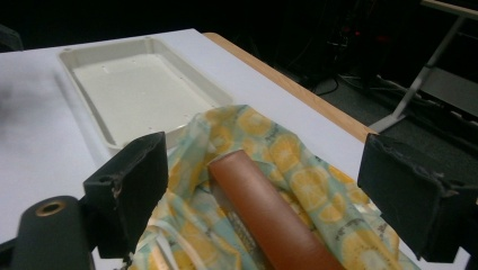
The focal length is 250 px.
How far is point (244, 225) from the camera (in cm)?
23.8
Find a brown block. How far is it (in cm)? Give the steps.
Location: (265, 214)
Opposite edges: (252, 237), (289, 205)
Apparent size = √((289 - 252)² + (237 - 205)²) = 49 px
Real size ≈ 4.9 cm
Distance = focal length × real size / apparent size = 250 × 4.9 / 49 = 25.0 cm
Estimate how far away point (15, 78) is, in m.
0.445
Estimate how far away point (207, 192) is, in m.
0.310
